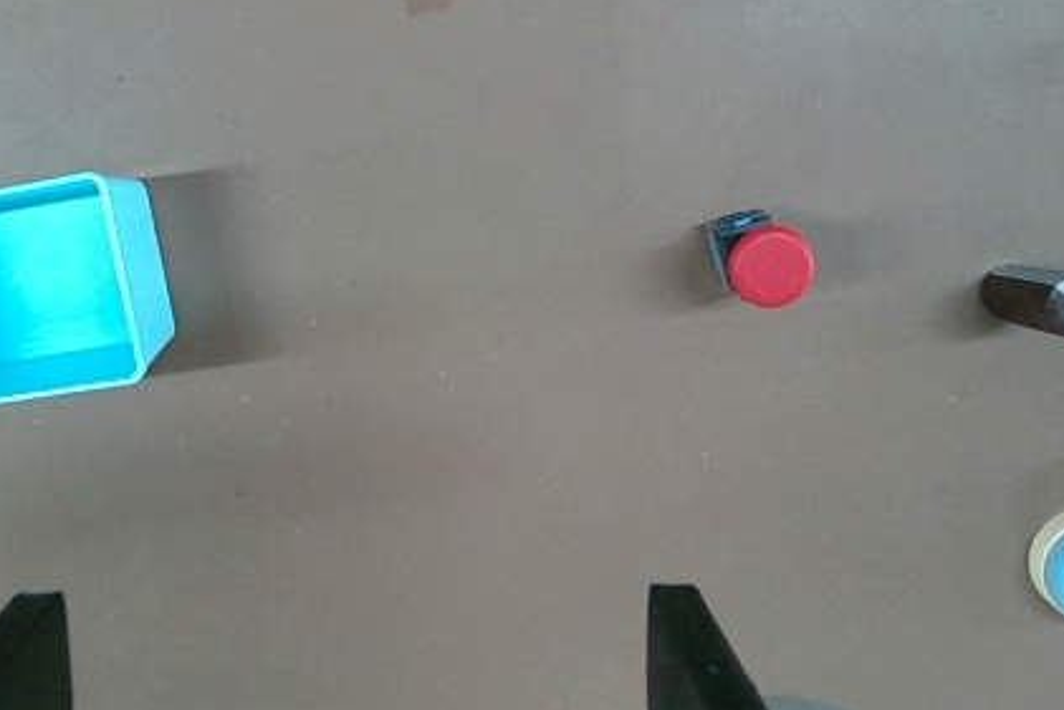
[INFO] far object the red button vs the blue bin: blue bin
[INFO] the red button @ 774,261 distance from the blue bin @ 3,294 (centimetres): 42
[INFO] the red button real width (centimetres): 4
